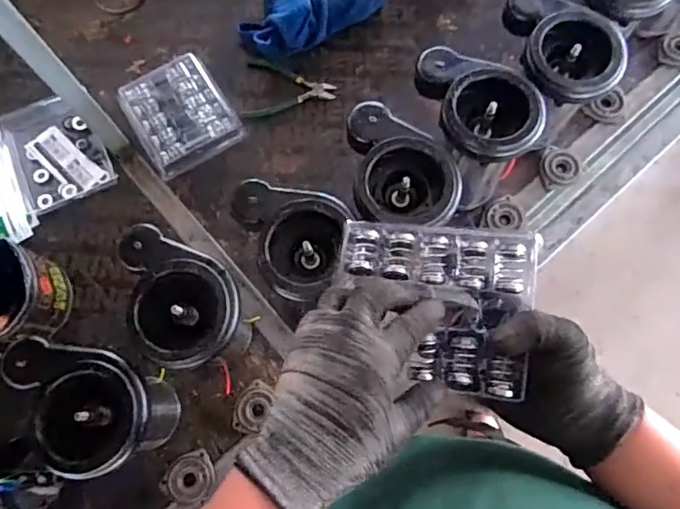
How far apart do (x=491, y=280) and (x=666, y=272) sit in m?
1.438

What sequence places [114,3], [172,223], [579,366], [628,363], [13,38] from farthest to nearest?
[628,363]
[114,3]
[172,223]
[13,38]
[579,366]

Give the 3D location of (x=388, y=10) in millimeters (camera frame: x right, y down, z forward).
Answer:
(81, -408, 895)

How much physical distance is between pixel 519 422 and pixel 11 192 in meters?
0.771

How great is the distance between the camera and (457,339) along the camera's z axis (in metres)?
0.424

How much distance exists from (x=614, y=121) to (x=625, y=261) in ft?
2.990

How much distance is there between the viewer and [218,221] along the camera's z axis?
0.797 metres

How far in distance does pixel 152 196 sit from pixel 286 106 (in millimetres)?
252

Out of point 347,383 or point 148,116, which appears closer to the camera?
point 347,383

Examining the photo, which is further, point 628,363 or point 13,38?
point 628,363

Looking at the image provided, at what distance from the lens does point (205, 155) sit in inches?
32.16

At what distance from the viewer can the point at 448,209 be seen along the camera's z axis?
1.991 feet

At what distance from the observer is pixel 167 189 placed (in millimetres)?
803

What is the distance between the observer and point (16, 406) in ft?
2.437

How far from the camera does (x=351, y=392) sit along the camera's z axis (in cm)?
34.5

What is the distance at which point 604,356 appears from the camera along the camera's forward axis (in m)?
1.633

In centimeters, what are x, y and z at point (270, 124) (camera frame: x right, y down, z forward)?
(-10.9, -20.5, 84.0)

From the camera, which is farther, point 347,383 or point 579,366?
point 579,366

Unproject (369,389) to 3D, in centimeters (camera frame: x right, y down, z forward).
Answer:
(1.9, 8.8, 34.6)

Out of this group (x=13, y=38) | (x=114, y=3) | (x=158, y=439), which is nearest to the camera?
(x=13, y=38)

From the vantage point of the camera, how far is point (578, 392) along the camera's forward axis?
39.6 centimetres

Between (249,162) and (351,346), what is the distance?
0.530 m

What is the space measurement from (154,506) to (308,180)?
1.636ft
